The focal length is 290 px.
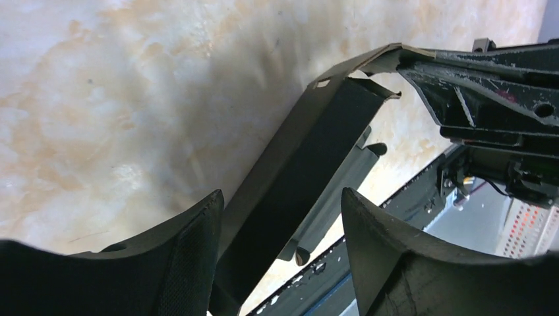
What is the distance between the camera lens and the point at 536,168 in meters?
0.276

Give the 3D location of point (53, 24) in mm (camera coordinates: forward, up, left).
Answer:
(134, 64, 109)

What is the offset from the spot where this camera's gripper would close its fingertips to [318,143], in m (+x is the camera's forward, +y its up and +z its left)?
(-0.001, 0.027, -0.018)

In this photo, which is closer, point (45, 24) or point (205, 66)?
point (45, 24)

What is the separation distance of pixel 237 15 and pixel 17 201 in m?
0.162

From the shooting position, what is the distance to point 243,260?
0.146 meters

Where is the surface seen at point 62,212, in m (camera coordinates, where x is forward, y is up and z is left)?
(0.159, -0.031, 0.125)

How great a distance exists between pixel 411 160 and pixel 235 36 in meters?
0.295

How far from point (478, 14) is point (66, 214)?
0.492m

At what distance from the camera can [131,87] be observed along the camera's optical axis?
0.161 metres

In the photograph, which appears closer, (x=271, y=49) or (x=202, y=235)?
(x=202, y=235)

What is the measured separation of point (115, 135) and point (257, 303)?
211 millimetres

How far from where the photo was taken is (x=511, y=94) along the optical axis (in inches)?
6.20

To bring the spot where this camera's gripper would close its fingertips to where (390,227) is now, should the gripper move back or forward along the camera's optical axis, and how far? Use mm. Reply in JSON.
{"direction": "back", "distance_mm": 54}

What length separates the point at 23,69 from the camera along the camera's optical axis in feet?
0.433

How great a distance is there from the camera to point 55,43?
0.136m

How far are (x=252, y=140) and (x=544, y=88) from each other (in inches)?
7.17

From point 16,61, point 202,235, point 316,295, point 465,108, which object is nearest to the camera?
point 202,235

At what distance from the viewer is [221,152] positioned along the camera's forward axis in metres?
0.209

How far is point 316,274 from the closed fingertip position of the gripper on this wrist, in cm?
21.6

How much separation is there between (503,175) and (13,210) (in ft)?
1.819

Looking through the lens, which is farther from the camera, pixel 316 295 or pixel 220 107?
pixel 316 295

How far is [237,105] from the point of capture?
0.205 meters

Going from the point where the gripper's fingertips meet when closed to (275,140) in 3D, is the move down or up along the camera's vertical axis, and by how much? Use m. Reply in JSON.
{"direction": "up", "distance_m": 0.032}

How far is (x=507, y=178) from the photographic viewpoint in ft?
1.400

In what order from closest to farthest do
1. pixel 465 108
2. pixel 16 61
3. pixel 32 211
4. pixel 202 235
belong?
pixel 202 235, pixel 16 61, pixel 32 211, pixel 465 108

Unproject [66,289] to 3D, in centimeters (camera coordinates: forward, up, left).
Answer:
(4.1, -1.9, 3.2)
